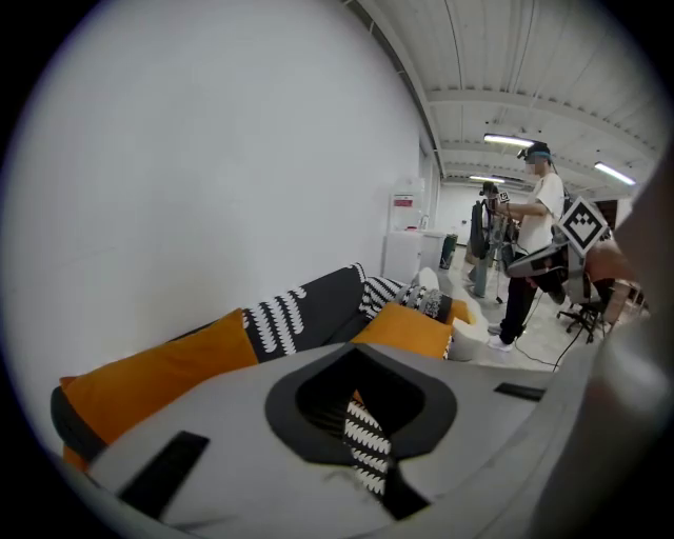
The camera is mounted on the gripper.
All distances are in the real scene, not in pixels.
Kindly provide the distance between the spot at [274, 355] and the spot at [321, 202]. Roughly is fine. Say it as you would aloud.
Sixty-six centimetres
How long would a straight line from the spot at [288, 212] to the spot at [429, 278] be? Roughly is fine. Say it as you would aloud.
One hundred nineteen centimetres
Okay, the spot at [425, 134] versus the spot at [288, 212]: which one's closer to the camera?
The spot at [288, 212]
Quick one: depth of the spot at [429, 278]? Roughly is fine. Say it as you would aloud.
One hundred twenty-four centimetres
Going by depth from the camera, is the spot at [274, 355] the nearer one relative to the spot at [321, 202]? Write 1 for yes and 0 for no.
1
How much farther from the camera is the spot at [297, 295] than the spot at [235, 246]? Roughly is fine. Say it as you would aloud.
Twenty centimetres
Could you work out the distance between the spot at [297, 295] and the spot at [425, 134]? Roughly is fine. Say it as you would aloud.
Three hundred forty-seven centimetres
